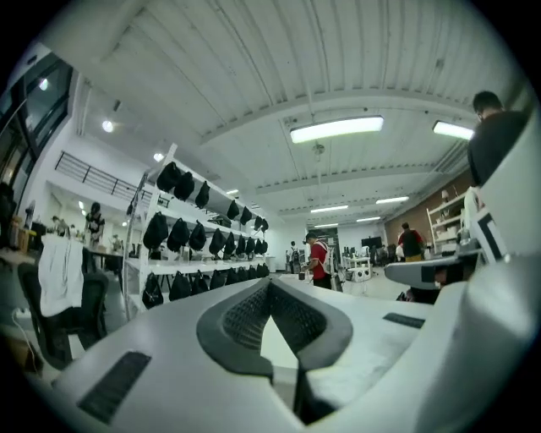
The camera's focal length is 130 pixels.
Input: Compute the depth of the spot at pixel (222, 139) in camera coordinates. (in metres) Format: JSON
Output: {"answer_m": 1.64}
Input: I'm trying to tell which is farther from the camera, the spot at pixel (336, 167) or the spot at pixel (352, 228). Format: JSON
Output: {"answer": "spot at pixel (352, 228)"}
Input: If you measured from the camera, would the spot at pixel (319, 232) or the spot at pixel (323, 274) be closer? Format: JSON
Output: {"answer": "spot at pixel (323, 274)"}
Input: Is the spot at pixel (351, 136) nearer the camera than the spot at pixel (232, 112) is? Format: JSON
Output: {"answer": false}
